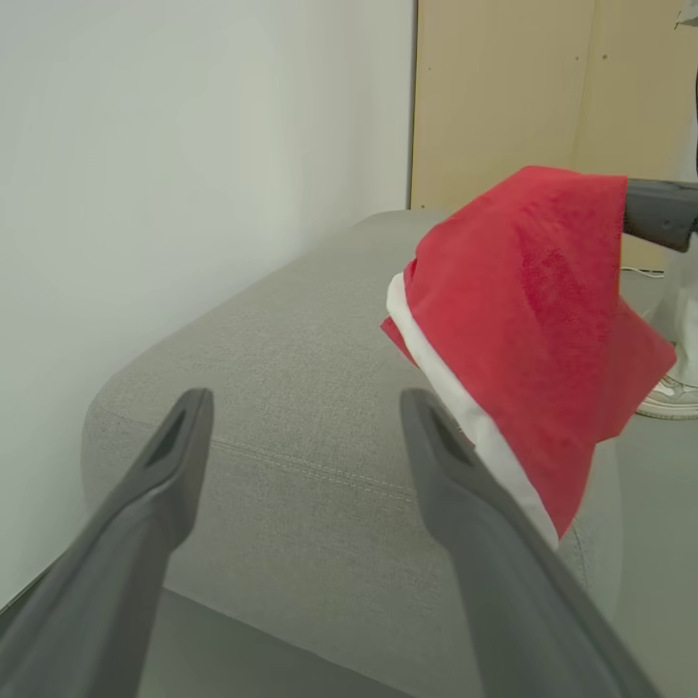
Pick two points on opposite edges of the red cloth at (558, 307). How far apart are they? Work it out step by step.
True size ≈ 13.4 cm
Edge pixels: (482, 195), (630, 414)
Size in pixels = √((630 - 482)² + (414 - 195)²) = 264 px
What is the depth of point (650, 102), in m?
1.34
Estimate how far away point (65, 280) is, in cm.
60.5
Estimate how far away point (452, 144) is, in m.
1.55
